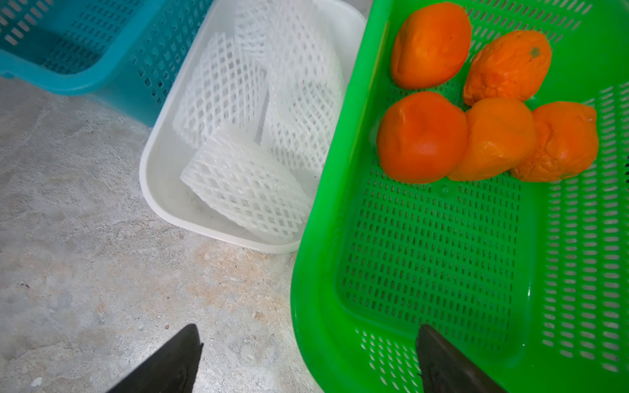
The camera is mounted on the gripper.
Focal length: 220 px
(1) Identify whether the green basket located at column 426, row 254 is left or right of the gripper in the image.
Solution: Right.
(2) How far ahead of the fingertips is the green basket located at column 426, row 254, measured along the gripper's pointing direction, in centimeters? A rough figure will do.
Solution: 13 cm.
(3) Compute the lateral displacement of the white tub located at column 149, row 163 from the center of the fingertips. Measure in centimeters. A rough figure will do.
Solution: 13 cm left.
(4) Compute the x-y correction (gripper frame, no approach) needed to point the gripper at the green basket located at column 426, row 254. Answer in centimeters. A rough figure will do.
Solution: 13 cm right / 6 cm down.
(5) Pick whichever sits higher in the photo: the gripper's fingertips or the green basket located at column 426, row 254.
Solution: The green basket located at column 426, row 254.
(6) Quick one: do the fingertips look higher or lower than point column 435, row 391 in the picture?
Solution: Higher.
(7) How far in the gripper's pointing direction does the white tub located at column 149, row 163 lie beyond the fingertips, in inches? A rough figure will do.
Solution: 4 in.
